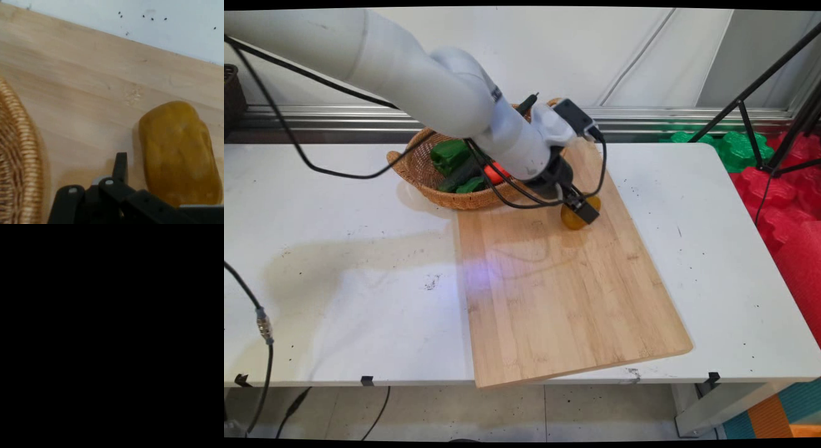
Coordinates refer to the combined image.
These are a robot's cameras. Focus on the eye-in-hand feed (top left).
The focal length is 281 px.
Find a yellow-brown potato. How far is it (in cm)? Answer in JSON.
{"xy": [181, 151], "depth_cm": 20.4}
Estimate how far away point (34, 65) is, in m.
0.287
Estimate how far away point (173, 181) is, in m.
0.200
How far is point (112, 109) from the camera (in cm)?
26.9
